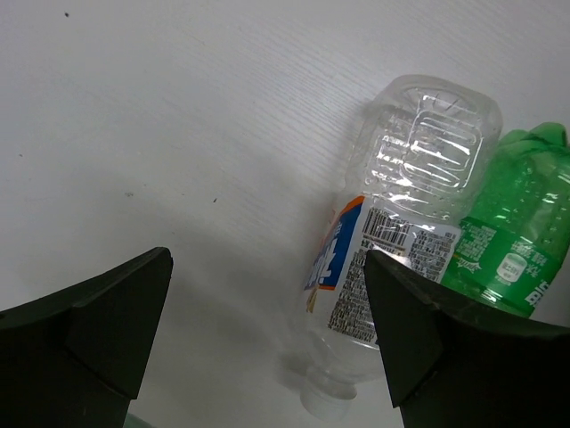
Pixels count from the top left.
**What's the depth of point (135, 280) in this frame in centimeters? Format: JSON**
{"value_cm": 11.6}

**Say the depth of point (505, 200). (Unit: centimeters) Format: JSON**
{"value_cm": 18.9}

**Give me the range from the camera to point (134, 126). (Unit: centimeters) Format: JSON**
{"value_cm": 22.7}

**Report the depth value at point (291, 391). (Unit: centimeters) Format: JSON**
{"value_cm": 24.5}

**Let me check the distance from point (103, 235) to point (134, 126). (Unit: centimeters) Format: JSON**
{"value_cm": 7.6}

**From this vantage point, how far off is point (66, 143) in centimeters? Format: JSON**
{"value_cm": 22.7}

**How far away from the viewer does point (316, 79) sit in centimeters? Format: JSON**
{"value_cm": 22.7}

